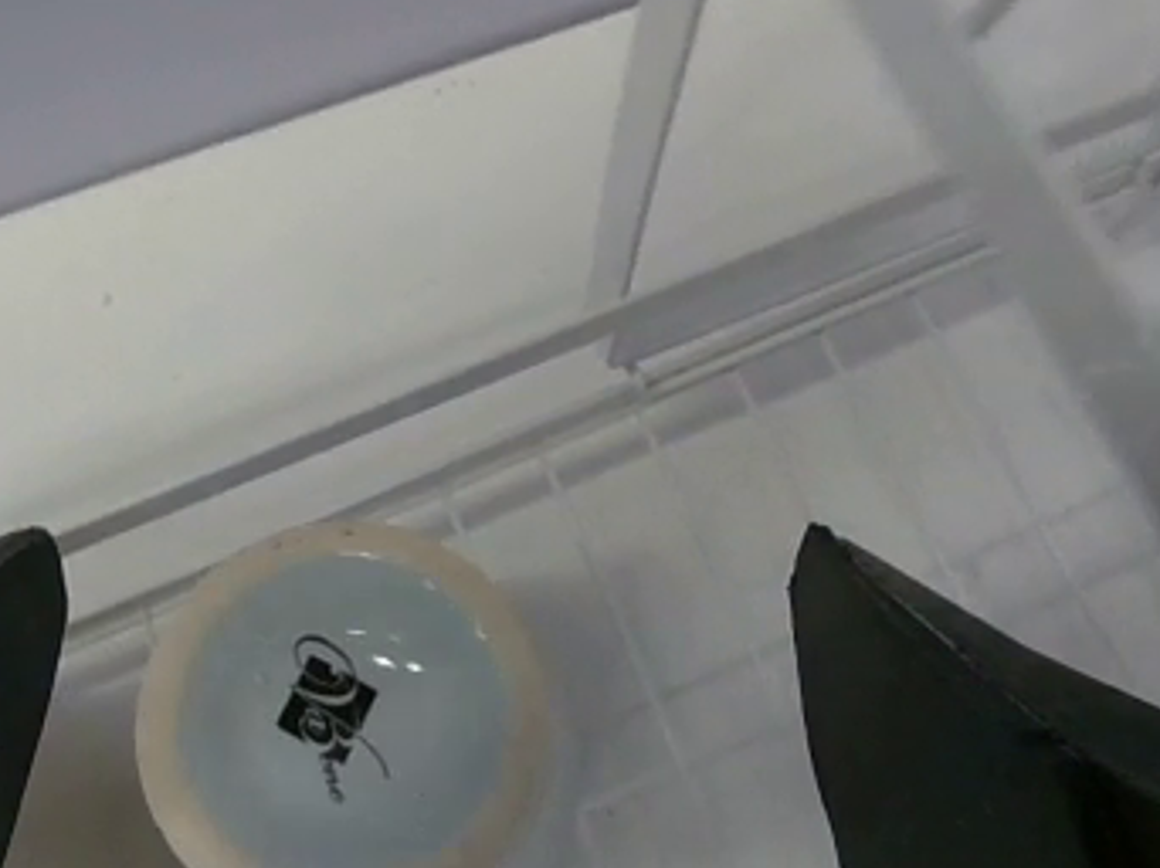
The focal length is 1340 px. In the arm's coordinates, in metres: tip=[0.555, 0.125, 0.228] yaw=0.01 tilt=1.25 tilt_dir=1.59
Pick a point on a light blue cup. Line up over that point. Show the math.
Light blue cup: at (347, 740)
Going straight down, the gripper lands at: (457, 684)
Error right in the picture ~ -0.018 m
Error up in the picture ~ -0.009 m
Picture right, in the arm's axes = (cos(yaw), sin(yaw)) = (cos(0.01), sin(0.01)) = (1.000, 0.010)
Picture up, in the arm's axes = (-sin(yaw), cos(yaw)) = (-0.010, 1.000)
Move = error right * picture right + error up * picture up = -0.018 * (1.000, 0.010) + (-0.009) * (-0.010, 1.000) = (-0.018, -0.009) m
New position = tip + move = (0.555, 0.125) + (-0.018, -0.009) = (0.537, 0.116) m
Distance to move = sqrt((-0.018)**2 + (-0.009)**2) = 0.02012 m
Lined up before moving (within 0.02 m)? 0.02012 >= 0.02, so no
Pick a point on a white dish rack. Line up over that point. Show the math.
White dish rack: at (985, 161)
Going straight down, the gripper lands at: (457, 684)
Error right in the picture ~ 0.059 m
Error up in the picture ~ 0.035 m
Picture right, in the arm's axes = (cos(yaw), sin(yaw)) = (cos(0.01), sin(0.01)) = (1.000, 0.010)
Picture up, in the arm's axes = (-sin(yaw), cos(yaw)) = (-0.010, 1.000)
Move = error right * picture right + error up * picture up = 0.059 * (1.000, 0.010) + 0.035 * (-0.010, 1.000) = (0.059, 0.036) m
New position = tip + move = (0.555, 0.125) + (0.059, 0.036) = (0.614, 0.161) m
Distance to move = sqrt(0.059**2 + 0.036**2) = 0.069 m
Lined up before moving (within 0.02 m)? 0.069 >= 0.02, so no
